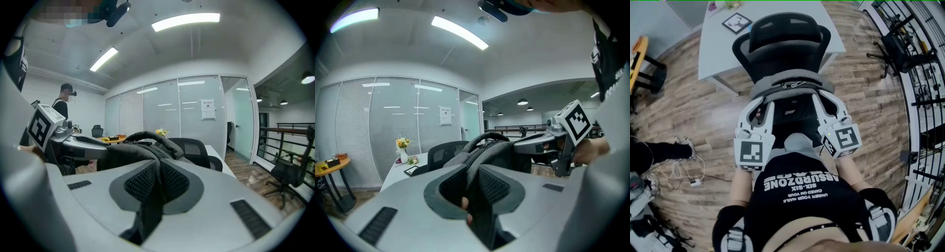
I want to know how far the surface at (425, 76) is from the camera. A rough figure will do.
I'd say 1.5 meters.
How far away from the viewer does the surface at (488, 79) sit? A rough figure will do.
Looks like 2.5 meters.
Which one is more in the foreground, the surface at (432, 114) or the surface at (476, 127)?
The surface at (432, 114) is nearer the lens.
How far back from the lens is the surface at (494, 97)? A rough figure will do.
I'd estimate 2.4 meters.
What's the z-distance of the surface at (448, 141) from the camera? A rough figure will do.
It's about 1.9 meters away.
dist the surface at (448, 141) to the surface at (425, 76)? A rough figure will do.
Estimated: 1.8 meters.
